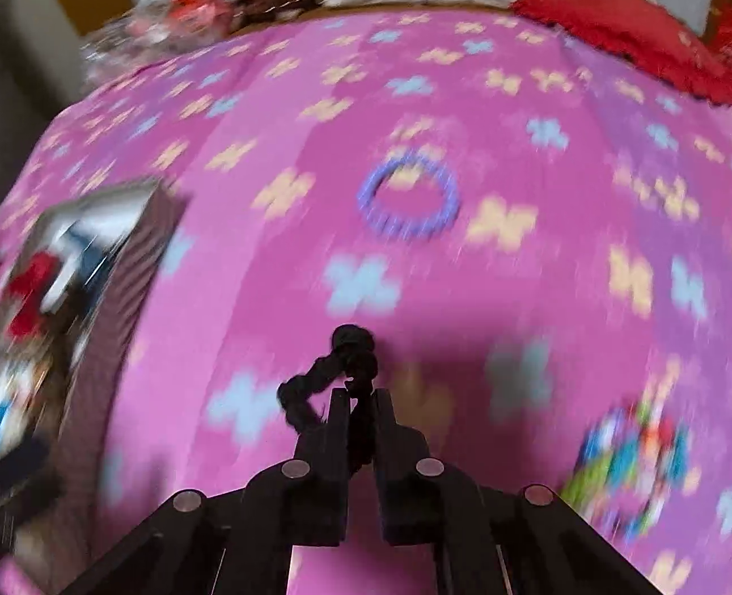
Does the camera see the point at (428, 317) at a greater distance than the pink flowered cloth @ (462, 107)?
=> No.
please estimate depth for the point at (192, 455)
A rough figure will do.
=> Roughly 16 centimeters.
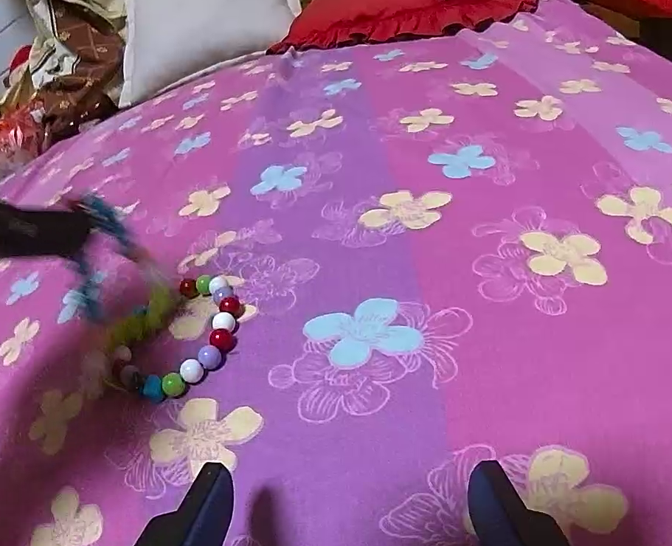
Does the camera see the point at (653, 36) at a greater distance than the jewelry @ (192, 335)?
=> Yes.
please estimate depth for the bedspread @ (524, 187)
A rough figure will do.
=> Roughly 22 centimeters.
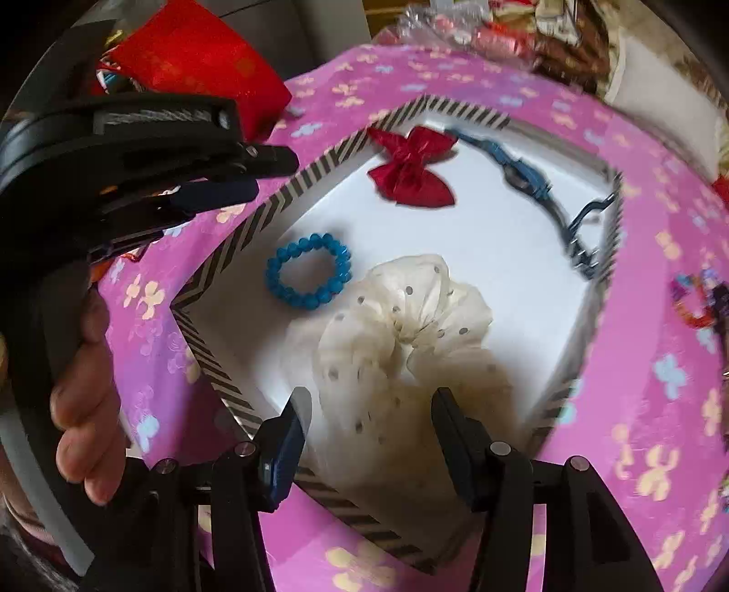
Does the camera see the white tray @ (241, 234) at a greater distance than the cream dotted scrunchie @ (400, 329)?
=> Yes.
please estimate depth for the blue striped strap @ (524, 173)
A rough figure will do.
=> Roughly 18 centimeters.
